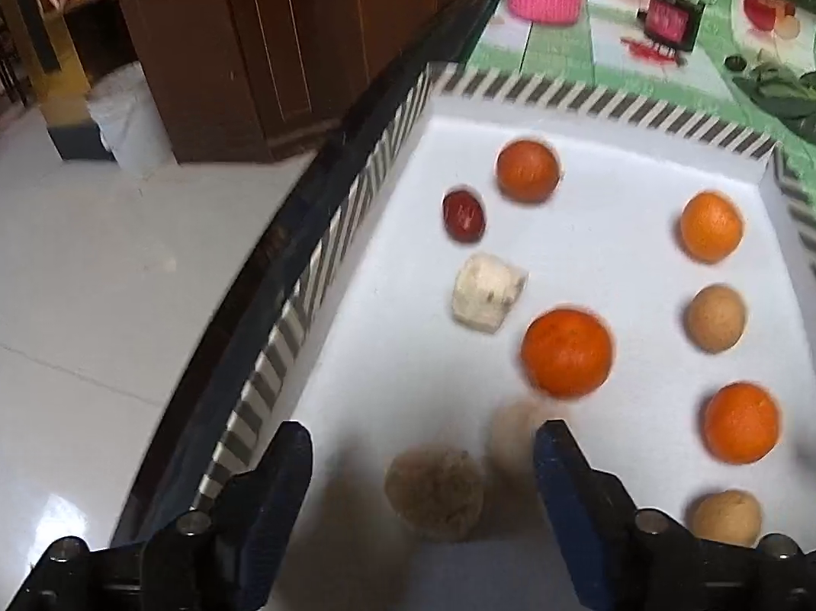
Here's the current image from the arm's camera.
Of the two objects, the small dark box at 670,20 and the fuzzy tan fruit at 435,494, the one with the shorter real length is the fuzzy tan fruit.
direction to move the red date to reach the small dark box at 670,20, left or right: right
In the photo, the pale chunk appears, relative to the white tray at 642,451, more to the left.
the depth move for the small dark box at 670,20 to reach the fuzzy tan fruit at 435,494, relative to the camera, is closer
